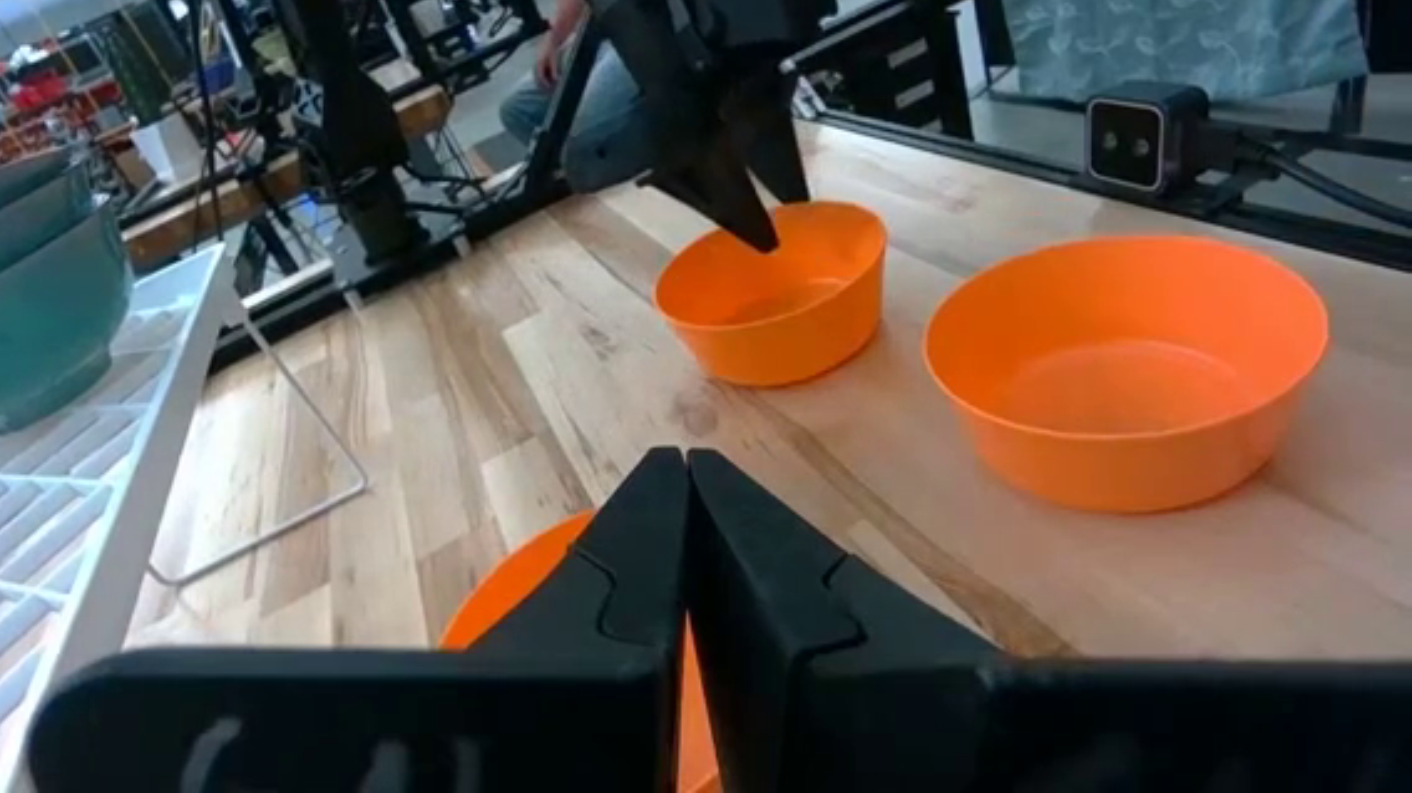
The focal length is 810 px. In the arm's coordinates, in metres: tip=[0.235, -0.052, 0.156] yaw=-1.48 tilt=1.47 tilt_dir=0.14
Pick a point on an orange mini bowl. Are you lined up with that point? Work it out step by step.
Orange mini bowl: pixel (1127, 346)
Spot straight below the gripper: below the picture
Offset right in the picture ≈ 0.150 m
Offset up in the picture ≈ 0.206 m
Picture right, in the arm's axes = (cos(yaw), sin(yaw)) = (cos(-1.48), sin(-1.48)) = (0.091, -0.996)
Picture up, in the arm's axes = (-sin(yaw), cos(yaw)) = (0.996, 0.091)
Move = offset right · picture right + offset up · picture up = 0.150 · (0.091, -0.996) + 0.206 · (0.996, 0.091) = (0.219, -0.131) m
Target = tip + move = (0.235, -0.052) + (0.219, -0.131) = (0.454, -0.183) m
Length of the move = √(0.219² + (-0.131)²) = 0.255 m
Lined up (within 0.02 m)? 0.255 ≥ 0.02, so no
